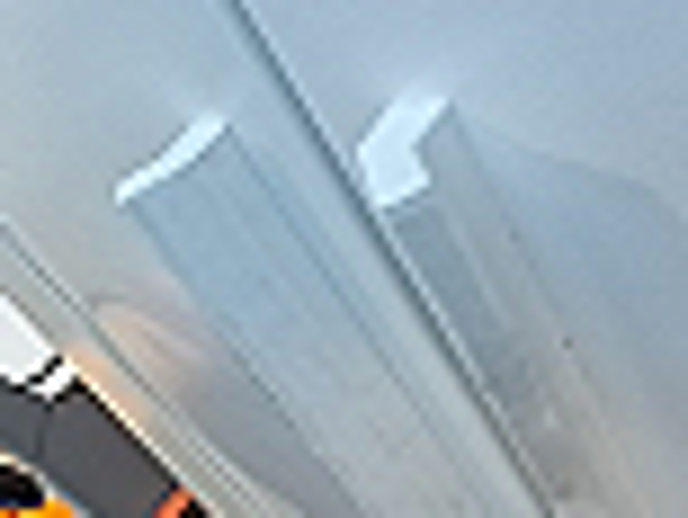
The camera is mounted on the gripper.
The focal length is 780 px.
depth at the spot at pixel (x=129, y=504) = 161.7 cm
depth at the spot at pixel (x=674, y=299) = 16.5 cm
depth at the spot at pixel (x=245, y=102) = 19.0 cm
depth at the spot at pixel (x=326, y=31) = 16.1 cm
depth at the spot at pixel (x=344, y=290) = 22.8 cm
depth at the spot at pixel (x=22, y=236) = 39.7 cm
